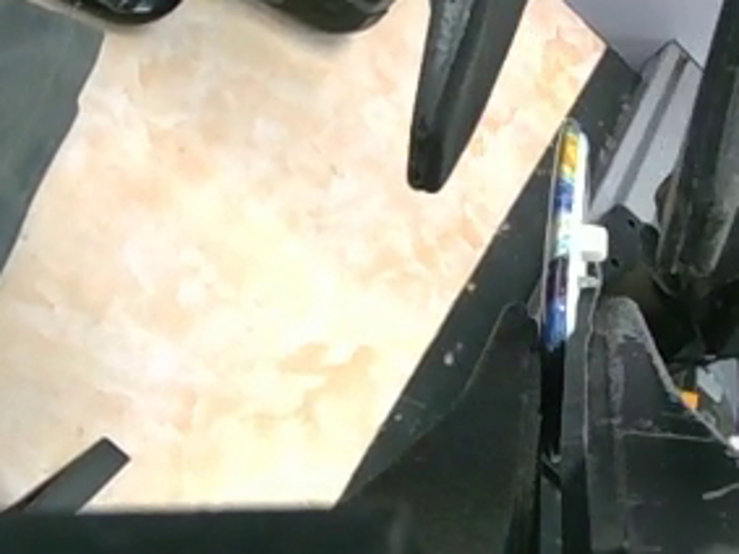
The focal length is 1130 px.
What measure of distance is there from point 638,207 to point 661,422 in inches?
24.01

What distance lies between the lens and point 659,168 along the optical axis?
2.381ft

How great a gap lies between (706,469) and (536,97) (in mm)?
618

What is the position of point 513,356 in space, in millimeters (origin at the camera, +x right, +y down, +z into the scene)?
(16, 8, 121)

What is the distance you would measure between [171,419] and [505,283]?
209 millimetres

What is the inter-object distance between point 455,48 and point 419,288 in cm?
41.0

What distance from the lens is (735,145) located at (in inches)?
5.35

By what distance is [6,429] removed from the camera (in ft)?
1.347

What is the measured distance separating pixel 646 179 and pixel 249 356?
0.337 meters

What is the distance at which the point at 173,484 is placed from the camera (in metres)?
0.434

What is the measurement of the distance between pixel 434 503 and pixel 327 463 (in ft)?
1.312

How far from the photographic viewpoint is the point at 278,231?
0.518m

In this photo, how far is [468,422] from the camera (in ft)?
0.336

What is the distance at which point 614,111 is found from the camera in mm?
742

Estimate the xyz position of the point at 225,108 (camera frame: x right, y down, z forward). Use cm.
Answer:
(-6.4, -7.9, 53.7)

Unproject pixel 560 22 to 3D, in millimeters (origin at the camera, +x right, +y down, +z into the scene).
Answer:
(130, -173, 748)

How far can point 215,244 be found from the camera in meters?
0.496

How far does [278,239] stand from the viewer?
1.691 feet
